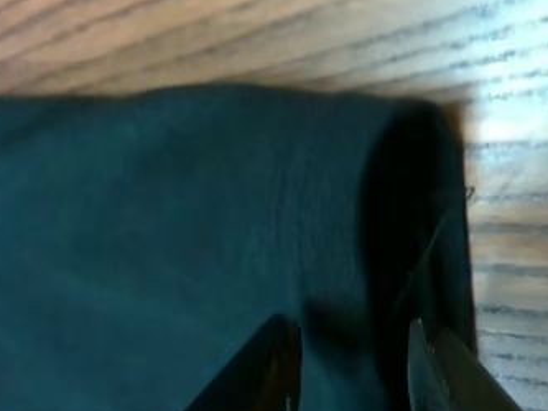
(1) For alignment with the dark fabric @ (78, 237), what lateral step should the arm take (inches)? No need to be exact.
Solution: left: 4 in
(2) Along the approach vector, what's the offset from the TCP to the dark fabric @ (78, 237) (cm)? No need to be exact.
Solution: 8 cm
